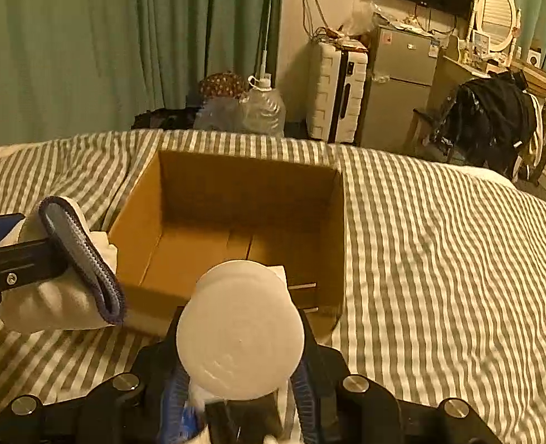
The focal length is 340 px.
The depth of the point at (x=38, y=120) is 100 centimetres.
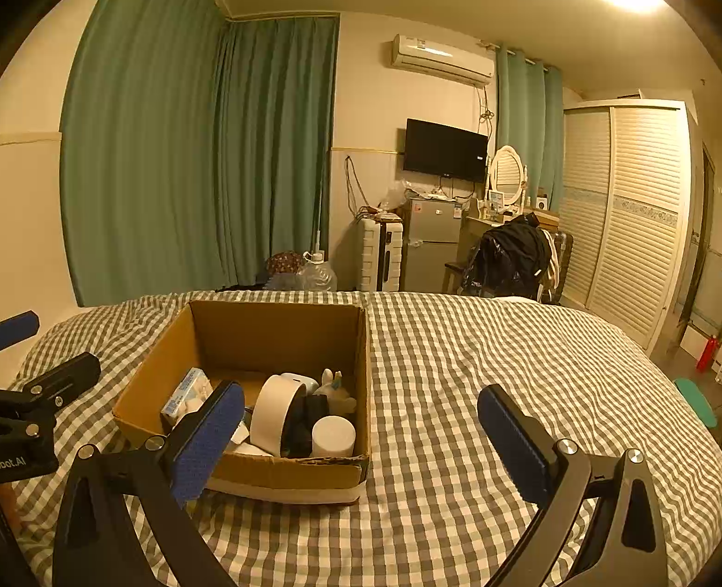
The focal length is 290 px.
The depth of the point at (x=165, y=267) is 124 centimetres.
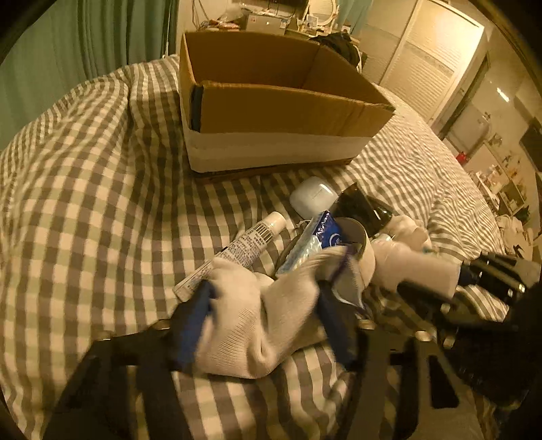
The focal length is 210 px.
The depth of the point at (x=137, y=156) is 16 centimetres.
